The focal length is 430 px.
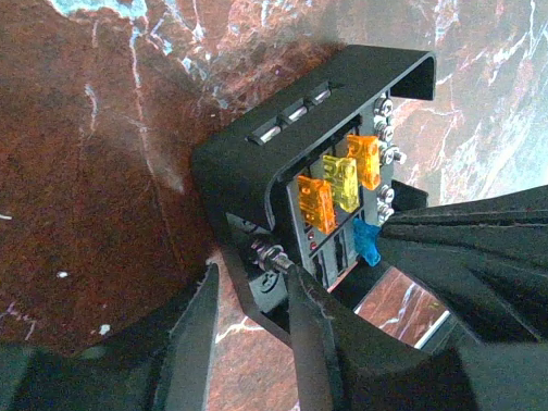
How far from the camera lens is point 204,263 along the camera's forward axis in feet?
0.476

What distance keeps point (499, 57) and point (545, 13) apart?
0.078 metres

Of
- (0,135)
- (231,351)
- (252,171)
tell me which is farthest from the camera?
(231,351)

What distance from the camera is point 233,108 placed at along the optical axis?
0.430 ft

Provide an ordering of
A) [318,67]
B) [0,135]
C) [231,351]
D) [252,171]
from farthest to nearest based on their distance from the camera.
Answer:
1. [231,351]
2. [318,67]
3. [252,171]
4. [0,135]

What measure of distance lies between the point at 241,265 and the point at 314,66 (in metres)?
0.074

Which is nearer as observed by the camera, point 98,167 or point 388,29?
point 98,167

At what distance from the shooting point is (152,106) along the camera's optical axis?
110 mm

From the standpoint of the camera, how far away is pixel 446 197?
0.989ft

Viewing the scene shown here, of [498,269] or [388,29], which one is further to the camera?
[388,29]

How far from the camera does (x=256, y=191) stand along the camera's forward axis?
0.353 ft

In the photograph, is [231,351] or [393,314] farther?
[393,314]

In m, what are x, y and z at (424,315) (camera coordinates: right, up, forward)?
(0.128, -0.094, 0.364)

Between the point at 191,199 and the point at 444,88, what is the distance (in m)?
0.171

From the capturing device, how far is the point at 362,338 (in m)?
0.082

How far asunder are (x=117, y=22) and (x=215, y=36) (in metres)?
0.029

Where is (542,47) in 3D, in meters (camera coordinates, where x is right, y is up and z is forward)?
(0.211, 0.124, 0.345)

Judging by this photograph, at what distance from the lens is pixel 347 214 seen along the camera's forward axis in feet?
0.508

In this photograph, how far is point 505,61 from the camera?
29.5cm

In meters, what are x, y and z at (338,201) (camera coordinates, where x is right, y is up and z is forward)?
(0.021, 0.001, 0.139)

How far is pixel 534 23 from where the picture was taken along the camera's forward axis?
311 mm

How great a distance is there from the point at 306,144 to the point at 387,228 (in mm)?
54

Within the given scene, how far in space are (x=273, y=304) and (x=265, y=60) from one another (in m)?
0.087
